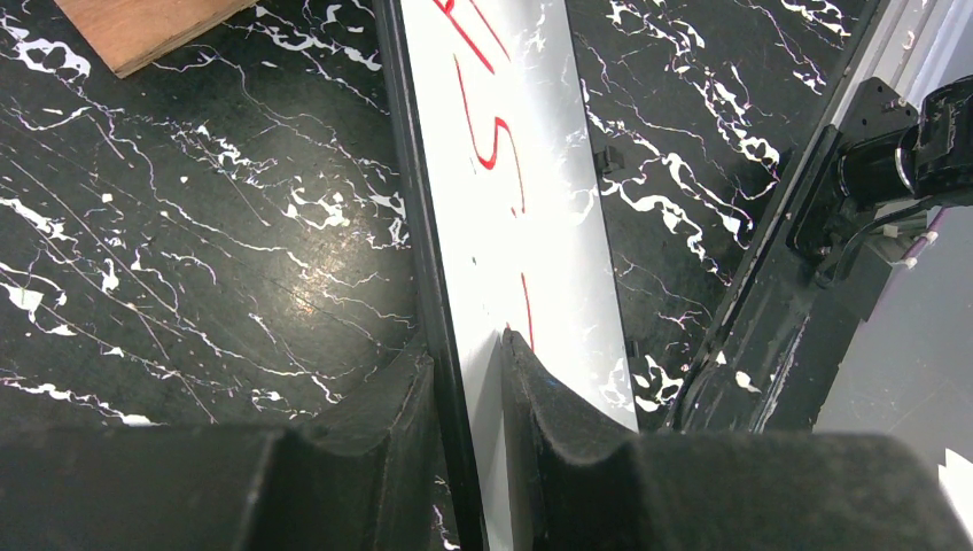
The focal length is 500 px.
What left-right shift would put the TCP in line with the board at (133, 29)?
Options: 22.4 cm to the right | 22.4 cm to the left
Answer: 22.4 cm to the left
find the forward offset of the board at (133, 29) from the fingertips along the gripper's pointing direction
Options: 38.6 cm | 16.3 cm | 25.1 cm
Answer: 25.1 cm
